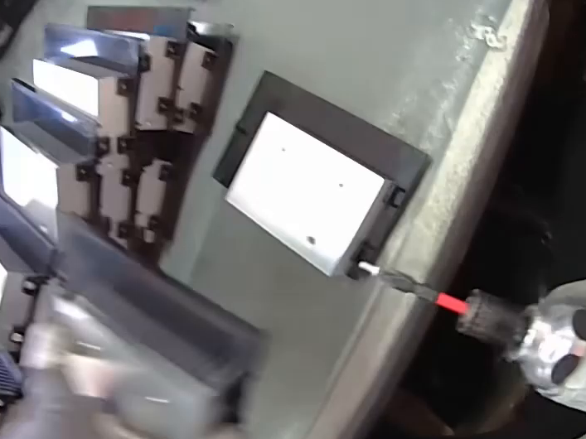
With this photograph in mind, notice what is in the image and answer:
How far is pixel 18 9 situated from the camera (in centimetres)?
48.8

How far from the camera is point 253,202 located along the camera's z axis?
0.308m

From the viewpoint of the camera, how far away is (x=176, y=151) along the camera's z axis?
362mm

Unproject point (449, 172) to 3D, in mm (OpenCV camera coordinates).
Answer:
(94, -27, 295)

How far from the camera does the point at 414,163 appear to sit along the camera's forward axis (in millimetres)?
291

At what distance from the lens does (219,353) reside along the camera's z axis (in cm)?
20.7

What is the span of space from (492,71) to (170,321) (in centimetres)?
22.7

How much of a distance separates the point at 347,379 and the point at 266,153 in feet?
0.513

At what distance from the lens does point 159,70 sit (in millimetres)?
313

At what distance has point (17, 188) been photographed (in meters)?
0.320

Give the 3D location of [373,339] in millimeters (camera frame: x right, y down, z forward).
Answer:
(52, 78, 319)

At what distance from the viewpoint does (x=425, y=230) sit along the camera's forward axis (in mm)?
300

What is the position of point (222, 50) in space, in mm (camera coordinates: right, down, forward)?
(-51, -121, 350)

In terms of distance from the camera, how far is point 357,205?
10.82 inches
